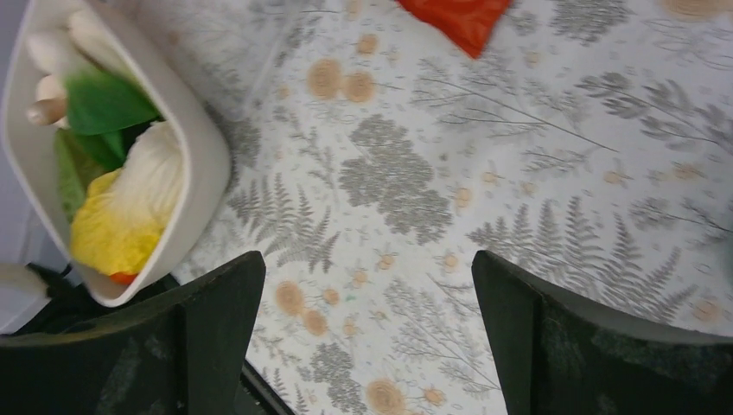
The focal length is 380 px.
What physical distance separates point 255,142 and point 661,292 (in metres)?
0.39

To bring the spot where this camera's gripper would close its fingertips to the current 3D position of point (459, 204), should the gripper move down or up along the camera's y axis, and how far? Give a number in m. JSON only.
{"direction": "up", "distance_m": 0.025}

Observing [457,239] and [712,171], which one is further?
[457,239]

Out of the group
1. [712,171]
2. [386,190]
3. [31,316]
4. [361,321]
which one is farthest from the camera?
[31,316]

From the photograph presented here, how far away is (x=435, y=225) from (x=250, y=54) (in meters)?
0.28

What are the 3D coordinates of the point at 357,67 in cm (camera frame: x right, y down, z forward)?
(-1.2, -13.6, 35.2)

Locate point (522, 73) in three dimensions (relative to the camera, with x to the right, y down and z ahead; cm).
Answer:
(11.9, -10.7, 28.9)

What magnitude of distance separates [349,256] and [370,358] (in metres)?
0.11

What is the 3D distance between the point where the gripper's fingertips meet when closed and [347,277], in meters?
0.24

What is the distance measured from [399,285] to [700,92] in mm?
266

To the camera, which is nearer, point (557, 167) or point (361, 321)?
point (557, 167)

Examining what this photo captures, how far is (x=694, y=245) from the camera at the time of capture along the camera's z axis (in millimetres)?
252

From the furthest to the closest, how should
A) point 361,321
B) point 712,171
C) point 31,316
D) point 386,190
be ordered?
point 31,316 → point 361,321 → point 386,190 → point 712,171

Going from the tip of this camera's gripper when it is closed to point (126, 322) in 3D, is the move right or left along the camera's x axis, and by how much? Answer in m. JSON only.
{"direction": "left", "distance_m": 0.050}

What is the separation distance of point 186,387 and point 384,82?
30.5 centimetres

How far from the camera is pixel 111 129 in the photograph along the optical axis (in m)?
0.38

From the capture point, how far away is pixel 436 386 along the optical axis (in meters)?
0.35

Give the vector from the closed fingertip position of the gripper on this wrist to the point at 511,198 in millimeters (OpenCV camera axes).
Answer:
(115, -29, 153)

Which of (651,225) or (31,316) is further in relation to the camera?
(31,316)

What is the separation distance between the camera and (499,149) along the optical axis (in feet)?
0.99

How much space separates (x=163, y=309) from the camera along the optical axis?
0.283ft

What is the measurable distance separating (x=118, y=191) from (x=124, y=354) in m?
0.40

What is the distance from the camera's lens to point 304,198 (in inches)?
15.57

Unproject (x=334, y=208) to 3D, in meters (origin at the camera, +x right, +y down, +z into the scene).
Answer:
(-0.036, -0.003, 0.380)

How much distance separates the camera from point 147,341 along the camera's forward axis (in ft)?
0.24

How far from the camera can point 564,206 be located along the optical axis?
11.25 inches

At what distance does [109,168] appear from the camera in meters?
0.43
